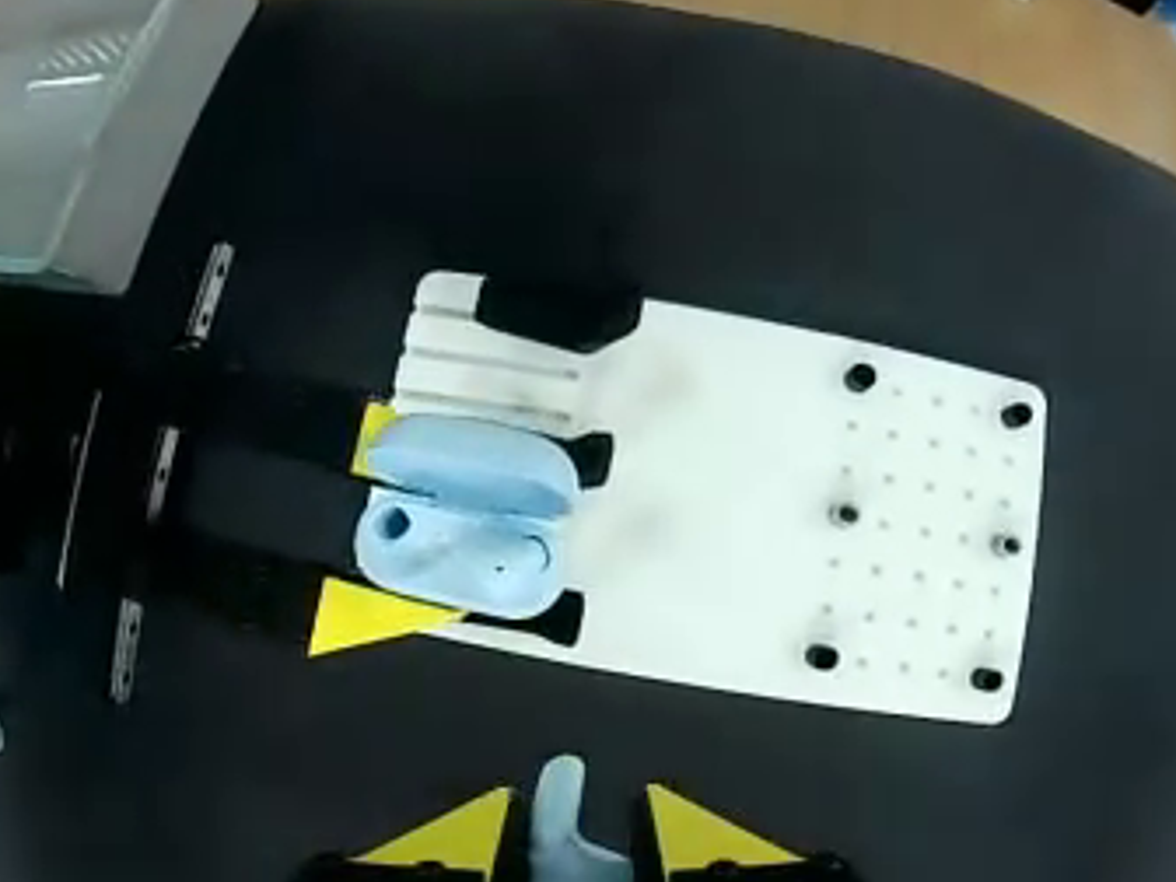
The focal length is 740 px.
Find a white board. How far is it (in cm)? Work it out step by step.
Position in the image: (712, 554)
Edge pixels: (682, 680), (742, 321)
Span in pixels = sqrt((742 - 682)^2 + (680 - 321)^2) = 364 px
Physical span ≈ 15.5 cm
Depth = focal length * physical span / span in pixels = 740 * 15.5 / 364 = 31.5 cm
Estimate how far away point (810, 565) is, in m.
0.301
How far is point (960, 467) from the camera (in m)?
0.303
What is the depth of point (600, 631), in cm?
30.2
